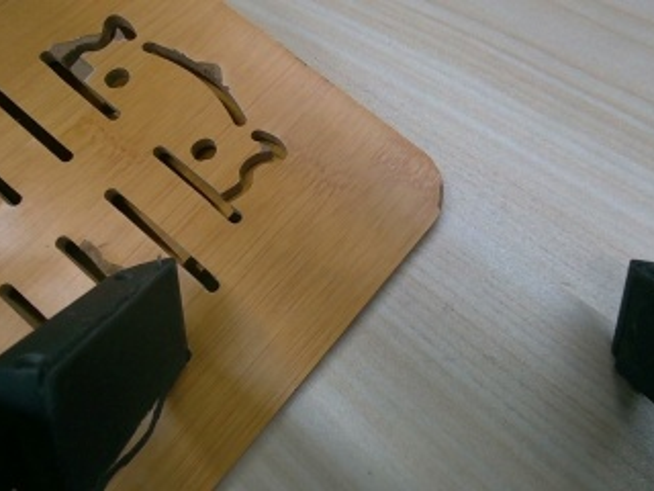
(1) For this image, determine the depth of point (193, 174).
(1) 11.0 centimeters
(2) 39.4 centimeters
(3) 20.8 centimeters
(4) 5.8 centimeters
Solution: 1
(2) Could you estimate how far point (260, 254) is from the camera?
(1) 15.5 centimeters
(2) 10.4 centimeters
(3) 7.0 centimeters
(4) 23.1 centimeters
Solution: 2
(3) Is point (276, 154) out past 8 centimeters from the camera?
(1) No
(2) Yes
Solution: 2
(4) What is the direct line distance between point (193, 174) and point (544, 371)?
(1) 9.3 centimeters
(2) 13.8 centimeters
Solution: 1
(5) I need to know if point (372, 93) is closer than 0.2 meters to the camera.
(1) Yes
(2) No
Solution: 1
